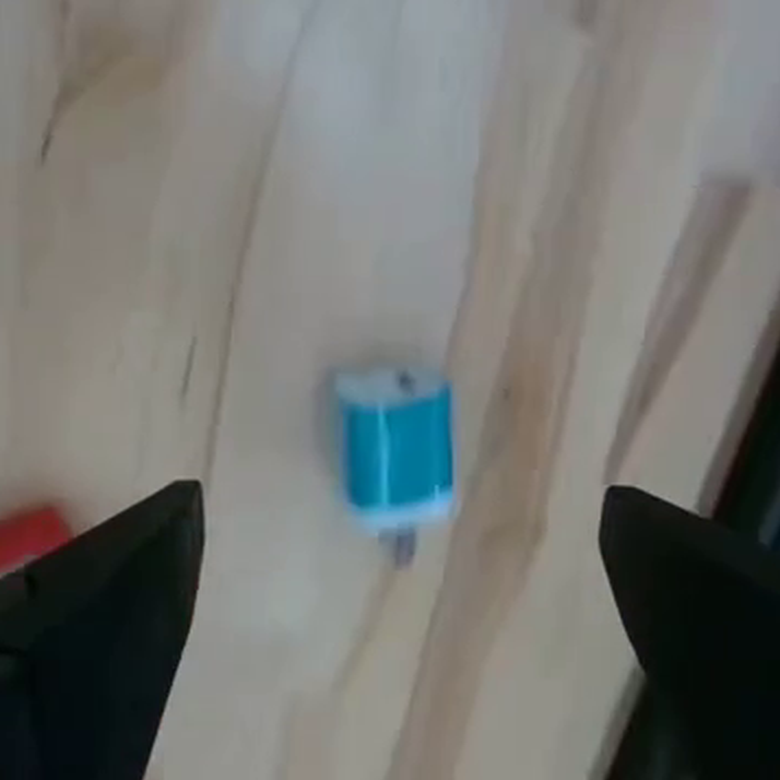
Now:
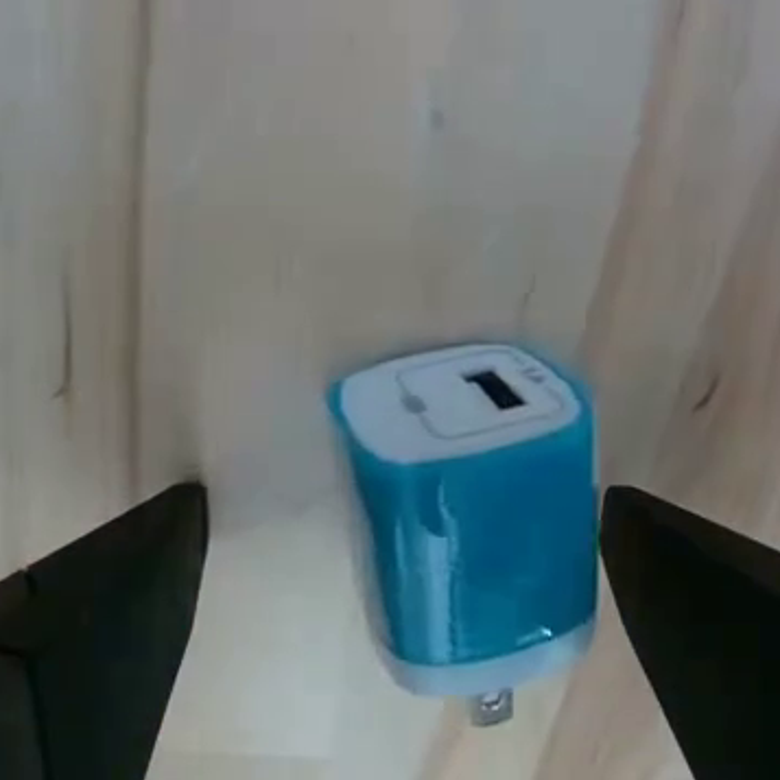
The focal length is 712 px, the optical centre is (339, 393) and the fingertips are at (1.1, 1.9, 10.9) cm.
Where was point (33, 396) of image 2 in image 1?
[164, 393]
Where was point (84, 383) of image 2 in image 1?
[195, 384]
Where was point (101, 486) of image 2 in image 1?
[195, 441]
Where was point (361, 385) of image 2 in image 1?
[344, 378]
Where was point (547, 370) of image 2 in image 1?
[429, 375]
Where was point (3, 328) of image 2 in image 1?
[155, 355]
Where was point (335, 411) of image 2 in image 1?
[323, 387]
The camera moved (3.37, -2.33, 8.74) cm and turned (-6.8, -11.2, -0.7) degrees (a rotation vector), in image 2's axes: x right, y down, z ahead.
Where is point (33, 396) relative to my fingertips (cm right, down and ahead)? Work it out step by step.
Same point in image 1: (164, 393)
Lens distortion: small
Corrected for the turn = (164, 393) rotated by (6.8, 11.2, 0.7) degrees = (307, 308)
Disparity in x = 307 - 33 = 274 px
Pixels from centre = 307 - 339 = -32 px
Depth = (focal length * move right - pixels from centre * move ahead) / disparity = (712 * 3.37 - (-32) * 8.74) / 274 = (2399.44 - (-279.68)) / 274 = 2679.12 / 274 = 9.8 cm
Right of the camera = (x - centre x) * depth / focal length = (33 - 339) * 9.8 / 712 = -4.2 cm
Down from the camera = (y - centre y) * depth / focal length = (396 - 393) * 9.8 / 712 = 0.0 cm
From the fingertips = (right, down, depth) - fingertips = (-4.2, 0.0, 9.8) - (1.1, 1.9, 10.9) = (-5.3, -1.9, -1.1) cm
Between the fingers? no
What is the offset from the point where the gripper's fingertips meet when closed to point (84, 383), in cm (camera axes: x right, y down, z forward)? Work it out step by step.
Same point in image 1: (195, 384)
Lens distortion: small
Corrected for the turn = (195, 384) rotated by (6.8, 11.2, 0.7) degrees = (336, 299)
Disparity in x = 336 - 84 = 252 px
Pixels from centre = 336 - 339 = -3 px
Depth = (focal length * move right - pixels from centre * move ahead) / disparity = (712 * 3.37 - (-3) * 8.74) / 252 = (2399.44 - (-26.22)) / 252 = 2425.66 / 252 = 9.6 cm
Right of the camera = (x - centre x) * depth / focal length = (84 - 339) * 9.6 / 712 = -3.4 cm
Down from the camera = (y - centre y) * depth / focal length = (383 - 393) * 9.6 / 712 = -0.1 cm
From the fingertips = (right, down, depth) - fingertips = (-3.4, -0.1, 9.6) - (1.1, 1.9, 10.9) = (-4.5, -2.0, -1.3) cm
Between the fingers? no
